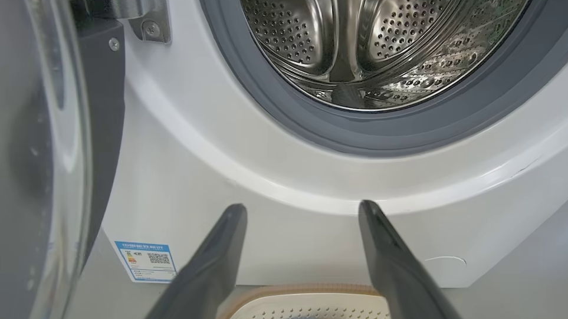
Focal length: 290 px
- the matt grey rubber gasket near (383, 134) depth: 30.3cm
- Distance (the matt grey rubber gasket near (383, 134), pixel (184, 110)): 19.5cm
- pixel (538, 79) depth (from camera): 25.2cm
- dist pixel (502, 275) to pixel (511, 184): 34.7cm
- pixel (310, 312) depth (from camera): 38.3cm
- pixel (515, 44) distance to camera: 26.8cm
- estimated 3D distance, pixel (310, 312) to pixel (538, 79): 36.6cm
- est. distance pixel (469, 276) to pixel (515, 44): 40.2cm
